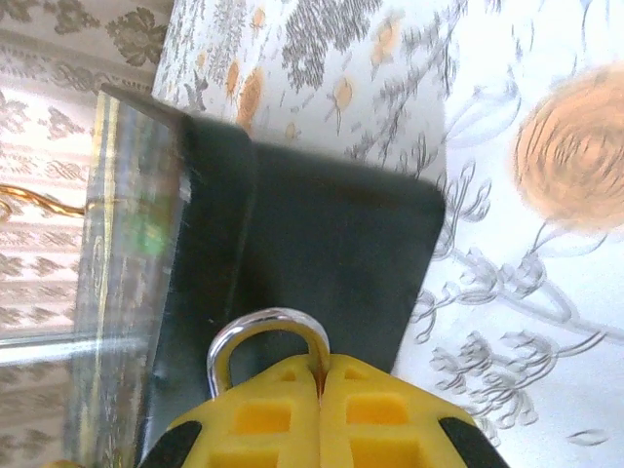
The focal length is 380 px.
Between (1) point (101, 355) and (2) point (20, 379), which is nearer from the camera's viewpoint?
(1) point (101, 355)

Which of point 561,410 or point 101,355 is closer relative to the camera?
point 561,410

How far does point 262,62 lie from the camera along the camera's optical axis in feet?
0.777

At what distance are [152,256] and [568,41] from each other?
11.7 cm

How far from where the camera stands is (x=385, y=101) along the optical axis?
0.488ft

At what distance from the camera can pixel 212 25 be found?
1.038ft

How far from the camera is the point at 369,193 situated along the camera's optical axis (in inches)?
4.09

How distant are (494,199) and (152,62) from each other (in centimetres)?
48.6

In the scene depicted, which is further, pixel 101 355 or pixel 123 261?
pixel 101 355

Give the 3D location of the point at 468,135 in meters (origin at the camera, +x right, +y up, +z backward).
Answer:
(0.048, 0.031, -0.119)

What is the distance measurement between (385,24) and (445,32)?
32 mm

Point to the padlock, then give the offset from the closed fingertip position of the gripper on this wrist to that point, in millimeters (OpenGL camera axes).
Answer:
[265,315], offset (-12, 18, 12)

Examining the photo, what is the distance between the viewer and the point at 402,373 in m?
0.134

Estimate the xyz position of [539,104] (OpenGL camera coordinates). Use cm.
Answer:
(6.1, 3.5, -10.2)

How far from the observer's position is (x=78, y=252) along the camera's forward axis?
25.44 inches

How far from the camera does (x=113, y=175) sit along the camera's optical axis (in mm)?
138

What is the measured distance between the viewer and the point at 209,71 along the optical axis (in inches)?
12.36

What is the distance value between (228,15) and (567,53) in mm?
260
